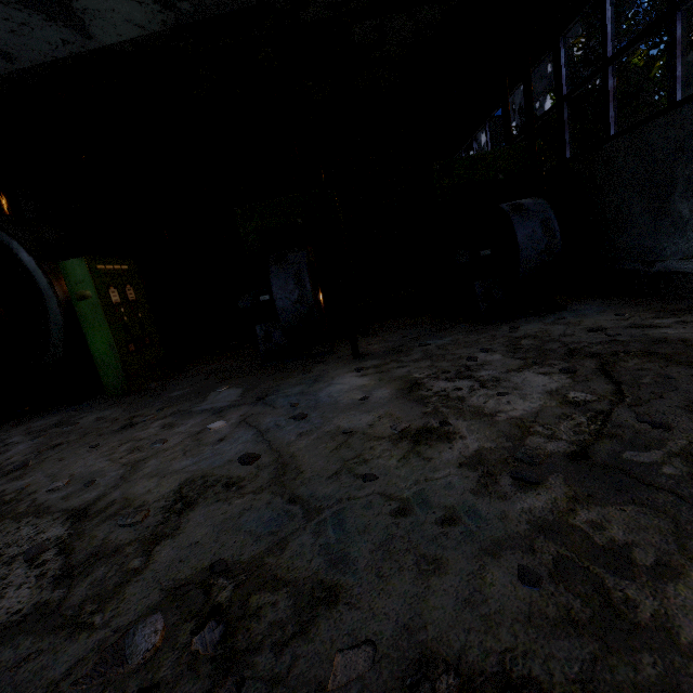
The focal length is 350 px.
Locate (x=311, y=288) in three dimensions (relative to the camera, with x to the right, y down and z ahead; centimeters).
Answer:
(-58, -96, 573)

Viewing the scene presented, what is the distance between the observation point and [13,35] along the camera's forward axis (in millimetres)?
6598

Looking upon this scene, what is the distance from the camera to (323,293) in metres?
7.21

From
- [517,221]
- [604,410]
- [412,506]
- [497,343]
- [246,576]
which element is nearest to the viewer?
[246,576]

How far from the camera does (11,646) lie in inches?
64.4

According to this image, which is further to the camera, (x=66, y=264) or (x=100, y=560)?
(x=66, y=264)

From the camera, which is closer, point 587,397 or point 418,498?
point 418,498

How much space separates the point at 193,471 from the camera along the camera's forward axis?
2957 millimetres

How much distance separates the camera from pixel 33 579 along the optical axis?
2055mm

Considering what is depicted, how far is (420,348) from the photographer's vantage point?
5.34 metres

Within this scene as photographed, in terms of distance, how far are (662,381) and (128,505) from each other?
4.35m

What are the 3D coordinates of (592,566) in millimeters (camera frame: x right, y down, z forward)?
(1029, 920, 1447)

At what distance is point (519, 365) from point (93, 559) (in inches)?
158

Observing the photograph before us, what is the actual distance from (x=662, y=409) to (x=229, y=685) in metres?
3.02

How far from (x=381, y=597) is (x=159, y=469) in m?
2.45

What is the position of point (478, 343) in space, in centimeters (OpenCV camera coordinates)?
(188, -4, 495)

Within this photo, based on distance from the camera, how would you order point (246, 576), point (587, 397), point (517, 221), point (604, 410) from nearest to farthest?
point (246, 576) < point (604, 410) < point (587, 397) < point (517, 221)

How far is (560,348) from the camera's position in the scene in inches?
161

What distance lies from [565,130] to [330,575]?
30.0 ft

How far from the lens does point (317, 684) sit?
123 centimetres

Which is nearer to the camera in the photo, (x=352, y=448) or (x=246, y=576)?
(x=246, y=576)

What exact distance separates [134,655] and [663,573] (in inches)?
85.3

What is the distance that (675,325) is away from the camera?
160 inches
